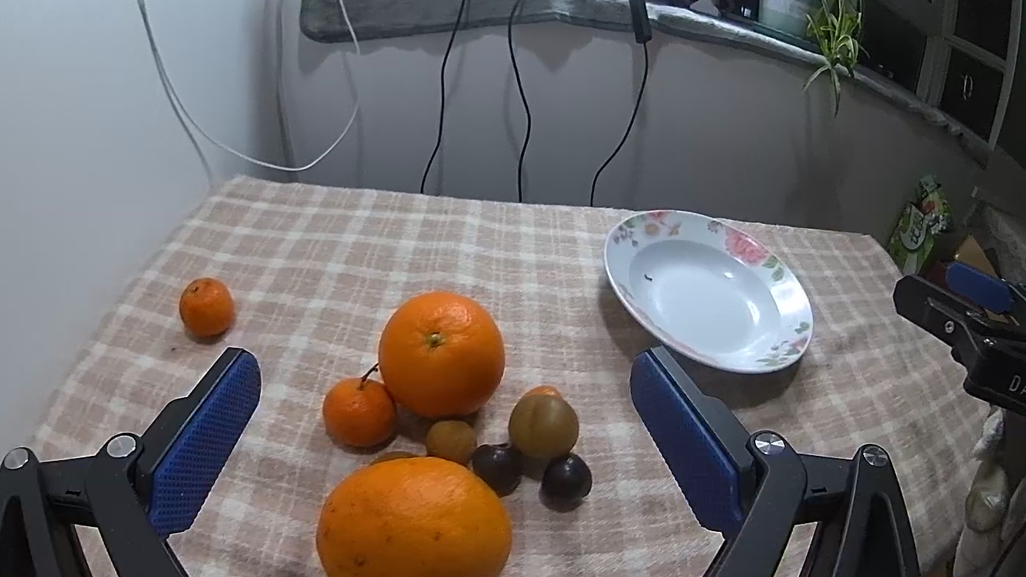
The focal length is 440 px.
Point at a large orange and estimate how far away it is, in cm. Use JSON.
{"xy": [440, 346], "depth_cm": 18.8}
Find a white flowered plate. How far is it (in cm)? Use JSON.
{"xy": [699, 284], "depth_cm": 31.1}
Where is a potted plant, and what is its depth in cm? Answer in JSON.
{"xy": [795, 0], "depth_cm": 44.9}
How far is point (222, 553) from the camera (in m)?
0.14
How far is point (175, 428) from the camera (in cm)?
6.8
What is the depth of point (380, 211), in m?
0.39
